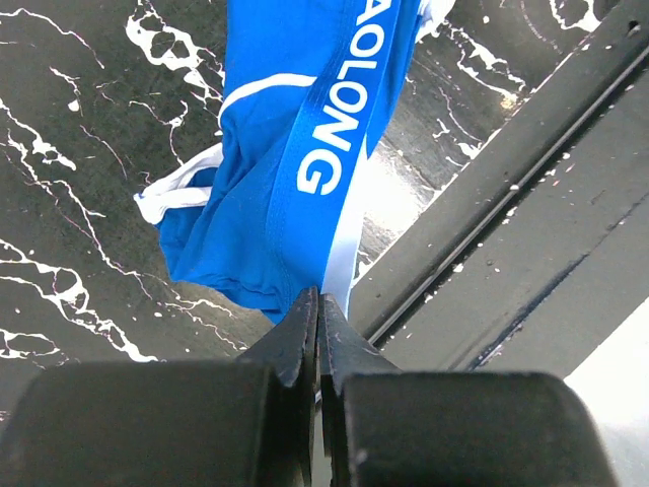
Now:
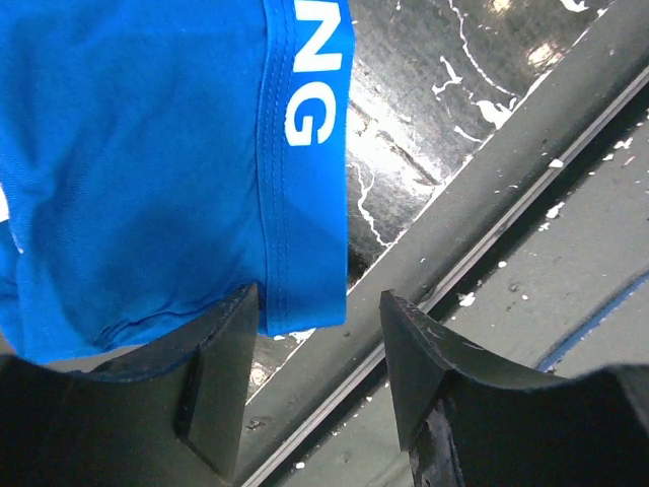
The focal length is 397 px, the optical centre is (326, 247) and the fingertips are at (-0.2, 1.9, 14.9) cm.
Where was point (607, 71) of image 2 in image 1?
[541, 134]
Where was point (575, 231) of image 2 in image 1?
[527, 227]
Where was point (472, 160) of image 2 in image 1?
[457, 177]
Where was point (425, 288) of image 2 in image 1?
[431, 266]
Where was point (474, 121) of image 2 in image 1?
[457, 154]
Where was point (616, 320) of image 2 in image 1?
[562, 292]
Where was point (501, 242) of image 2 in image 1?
[479, 234]
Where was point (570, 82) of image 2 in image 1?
[517, 138]
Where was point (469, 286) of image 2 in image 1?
[459, 260]
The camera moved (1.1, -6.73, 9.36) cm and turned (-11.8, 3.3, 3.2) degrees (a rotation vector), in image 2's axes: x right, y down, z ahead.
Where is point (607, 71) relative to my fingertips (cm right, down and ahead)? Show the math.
Same point in image 1: (541, 134)
Lens distortion: small
Without the rotation = (541, 134) rotated by (11.8, -3.3, -3.2) degrees = (520, 31)
Shift in x = 520 - 607 = -87 px
Pixels from centre = 520 - 326 = 194 px
Depth = (focal length * move right - pixels from centre * move ahead) / shift = (397 * 1.1 - 194 * 9.36) / (-87) = (436.7 - 1815.84) / (-87) = -1379.14 / (-87) = 15.9 cm
Right of the camera ≈ 11.5 cm
Down from the camera ≈ -7.1 cm
Offset = (right, down, depth) - fingertips = (11.5, -7.1, 15.9) - (-0.2, 1.9, 14.9) = (11.7, -9.0, 1.0) cm
Is that point where the fingertips would close? no
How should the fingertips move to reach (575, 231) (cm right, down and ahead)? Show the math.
Same point in image 1: (527, 227)
Lens distortion: small
Without the rotation = (527, 227) rotated by (11.8, -3.3, -3.2) degrees = (502, 134)
Shift in y = 134 - 231 = -97 px
Pixels from centre = 134 - 247 = -113 px
Depth = (focal length * move down - pixels from centre * move ahead) / shift = (397 * (-6.73) - (-113) * 9.36) / (-97) = (-2671.81 - (-1057.68)) / (-97) = -1614.13 / (-97) = 16.6 cm
Right of the camera ≈ 10.6 cm
Down from the camera ≈ -0.6 cm
Offset = (right, down, depth) - fingertips = (10.6, -0.6, 16.6) - (-0.2, 1.9, 14.9) = (10.8, -2.5, 1.7) cm
Is that point where the fingertips would close? no
